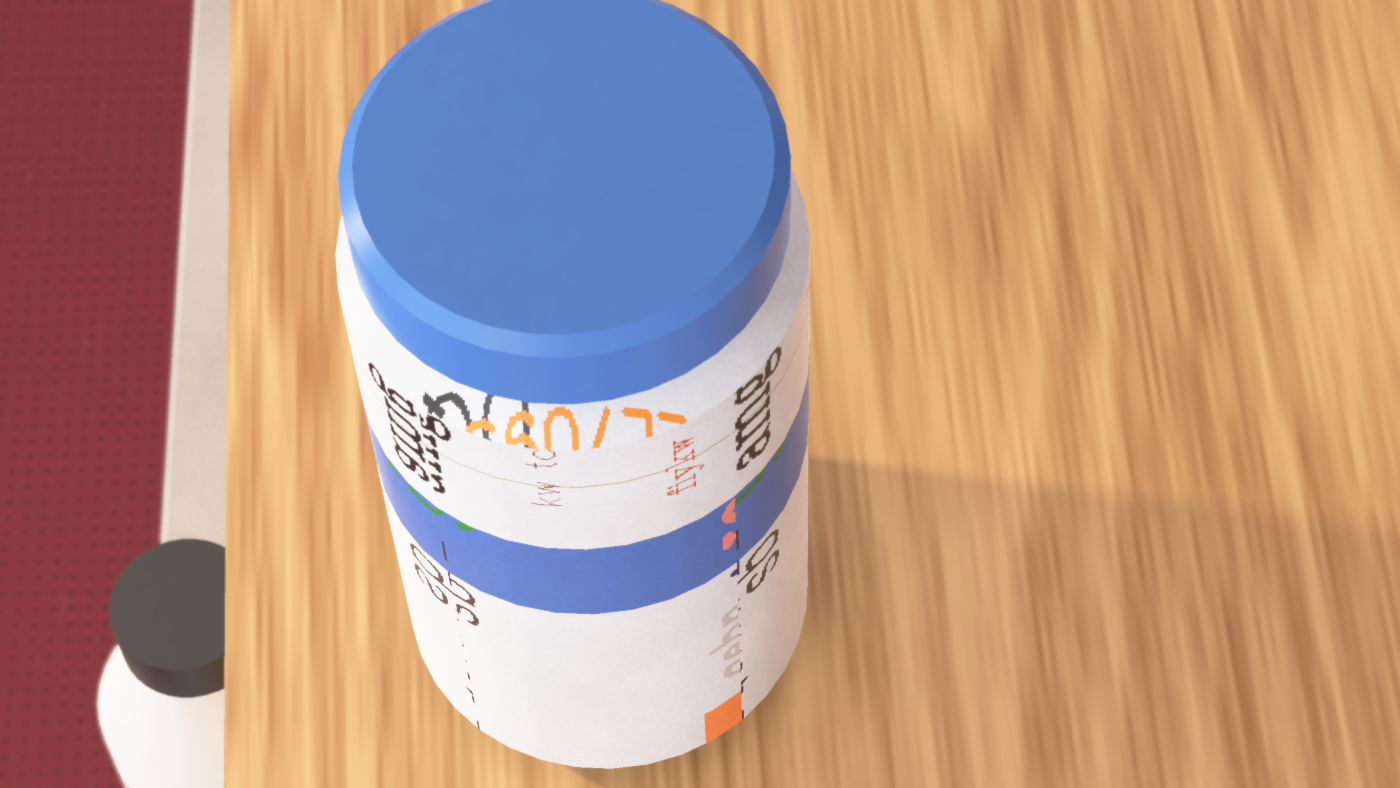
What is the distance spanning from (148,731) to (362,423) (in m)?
0.17

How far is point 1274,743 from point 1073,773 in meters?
0.03

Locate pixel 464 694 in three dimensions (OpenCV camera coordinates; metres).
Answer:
(-0.035, 0.045, 0.483)

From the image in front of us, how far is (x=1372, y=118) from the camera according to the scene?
551 millimetres

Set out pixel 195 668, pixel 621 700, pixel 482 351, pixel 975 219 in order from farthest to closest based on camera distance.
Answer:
pixel 195 668
pixel 975 219
pixel 621 700
pixel 482 351

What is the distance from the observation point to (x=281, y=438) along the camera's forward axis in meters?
0.52

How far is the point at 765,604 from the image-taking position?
0.47m

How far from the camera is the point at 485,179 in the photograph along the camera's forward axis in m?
0.40

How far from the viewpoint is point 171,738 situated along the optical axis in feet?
2.21

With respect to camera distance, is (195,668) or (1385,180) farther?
(195,668)

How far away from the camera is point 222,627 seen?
2.152 feet

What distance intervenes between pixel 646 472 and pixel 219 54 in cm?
51.6

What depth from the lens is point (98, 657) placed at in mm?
1812

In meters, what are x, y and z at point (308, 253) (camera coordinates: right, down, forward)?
(-0.065, -0.023, 0.542)

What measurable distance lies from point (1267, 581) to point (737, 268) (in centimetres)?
14.6

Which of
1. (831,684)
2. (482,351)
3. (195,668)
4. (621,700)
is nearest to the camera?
(482,351)

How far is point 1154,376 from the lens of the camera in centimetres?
52.6

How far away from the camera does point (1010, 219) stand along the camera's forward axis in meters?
0.54

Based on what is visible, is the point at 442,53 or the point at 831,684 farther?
the point at 831,684

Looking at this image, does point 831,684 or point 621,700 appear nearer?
point 621,700

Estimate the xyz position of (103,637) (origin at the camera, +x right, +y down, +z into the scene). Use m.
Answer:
(-0.334, 0.136, 1.818)

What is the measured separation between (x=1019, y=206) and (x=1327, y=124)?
0.181ft

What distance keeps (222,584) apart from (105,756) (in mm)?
1154
